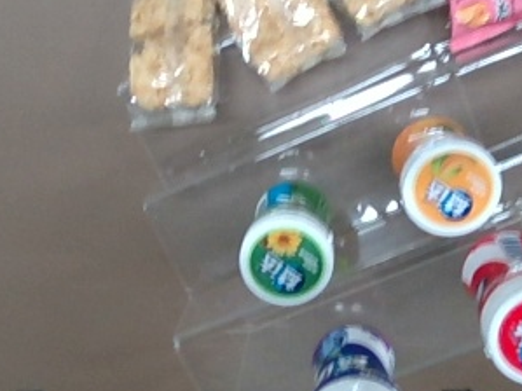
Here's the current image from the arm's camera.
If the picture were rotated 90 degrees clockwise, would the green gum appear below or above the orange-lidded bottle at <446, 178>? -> Above.
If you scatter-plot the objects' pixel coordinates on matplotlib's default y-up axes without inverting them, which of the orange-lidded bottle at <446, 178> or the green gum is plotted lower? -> The orange-lidded bottle.
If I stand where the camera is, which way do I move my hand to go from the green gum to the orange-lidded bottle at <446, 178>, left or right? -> Right.
